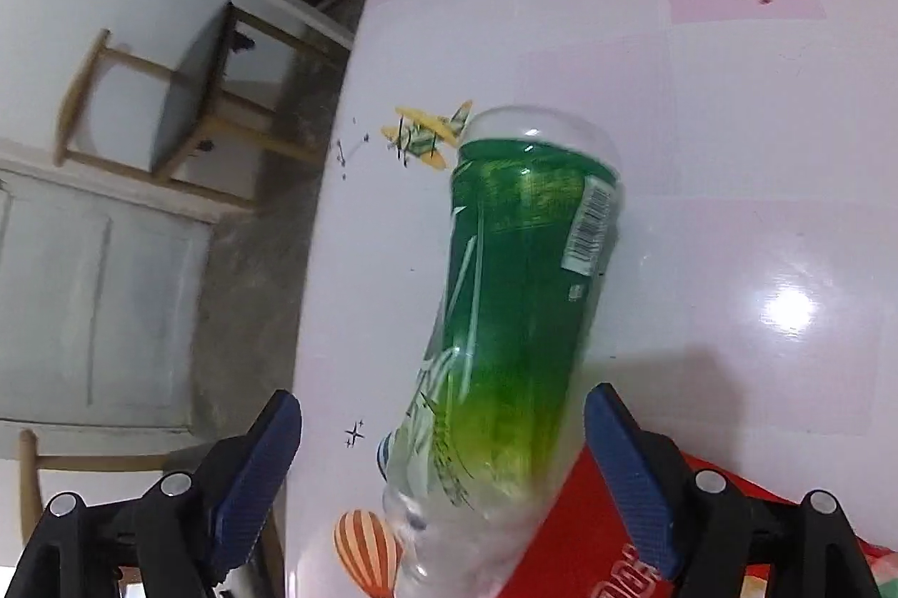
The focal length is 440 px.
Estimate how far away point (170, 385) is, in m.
1.382
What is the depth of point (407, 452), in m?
0.162
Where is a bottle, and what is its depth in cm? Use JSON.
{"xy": [470, 453], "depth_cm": 14.7}
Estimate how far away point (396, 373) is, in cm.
24.9
